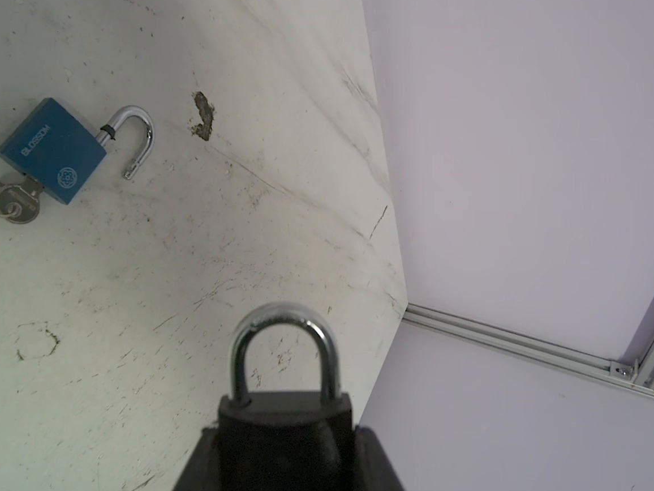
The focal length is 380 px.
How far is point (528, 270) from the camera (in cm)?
61.3
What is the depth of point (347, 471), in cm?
8.6
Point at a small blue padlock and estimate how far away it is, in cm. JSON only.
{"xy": [52, 150], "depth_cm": 18.8}
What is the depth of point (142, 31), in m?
0.231
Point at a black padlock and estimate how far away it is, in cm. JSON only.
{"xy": [283, 433], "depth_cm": 8.5}
